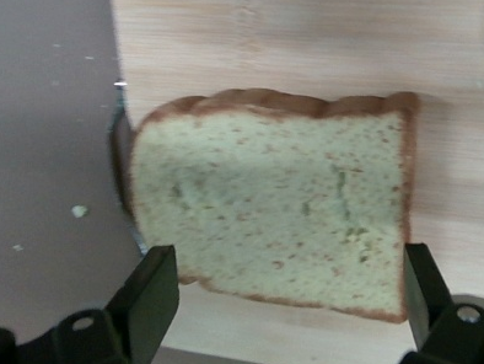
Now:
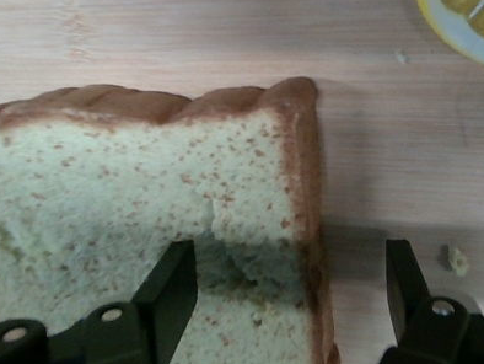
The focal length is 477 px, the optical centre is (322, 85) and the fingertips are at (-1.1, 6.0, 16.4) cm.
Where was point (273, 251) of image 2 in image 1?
[383, 207]
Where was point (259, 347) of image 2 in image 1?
[362, 277]
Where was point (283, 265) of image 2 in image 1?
[388, 217]
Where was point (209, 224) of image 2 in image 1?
[340, 188]
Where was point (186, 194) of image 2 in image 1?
[327, 167]
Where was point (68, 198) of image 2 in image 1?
[236, 167]
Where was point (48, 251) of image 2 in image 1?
[211, 205]
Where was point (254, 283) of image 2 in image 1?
[365, 230]
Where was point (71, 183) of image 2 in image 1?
[241, 156]
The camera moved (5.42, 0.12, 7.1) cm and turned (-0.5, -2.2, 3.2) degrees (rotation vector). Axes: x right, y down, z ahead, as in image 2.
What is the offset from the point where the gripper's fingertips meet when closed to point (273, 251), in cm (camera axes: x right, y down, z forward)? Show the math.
Same point in image 1: (383, 207)
Lens distortion: small
Corrected for the turn = (383, 207) rotated by (0.5, 2.2, -3.2) degrees = (408, 199)
Parallax in x = 408 - 273 = 135 px
Pixels from centre = 408 - 322 = 86 px
Depth = (focal length * move right - pixels from centre * move ahead) / parallax = (477 * 5.42 - 86 * 7.1) / 135 = (2585.34 - 610.6) / 135 = 1974.74 / 135 = 14.6 cm
Right of the camera = (x - centre x) * depth / focal length = (273 - 322) * 14.6 / 477 = -1.5 cm
Down from the camera = (y - centre y) * depth / focal length = (251 - 85) * 14.6 / 477 = 5.1 cm
Offset = (right, down, depth) - fingertips = (-1.5, 5.1, 14.6) - (-1.1, 6.0, 16.4) = (-0.4, -0.9, -1.8) cm
Between the fingers? maybe
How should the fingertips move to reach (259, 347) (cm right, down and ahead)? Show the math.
Same point in image 1: (362, 277)
Lens distortion: small
Corrected for the turn = (362, 277) rotated by (0.5, 2.2, -3.2) degrees = (391, 270)
Parallax in x = 391 - 259 = 132 px
Pixels from centre = 391 - 322 = 69 px
Depth = (focal length * move right - pixels from centre * move ahead) / parallax = (477 * 5.42 - 69 * 7.1) / 132 = (2585.34 - 489.9) / 132 = 2095.44 / 132 = 15.9 cm
Right of the camera = (x - centre x) * depth / focal length = (259 - 322) * 15.9 / 477 = -2.1 cm
Down from the camera = (y - centre y) * depth / focal length = (347 - 85) * 15.9 / 477 = 8.7 cm
Offset = (right, down, depth) - fingertips = (-2.1, 8.7, 15.9) - (-1.1, 6.0, 16.4) = (-1.0, 2.7, -0.5) cm
Between the fingers? no
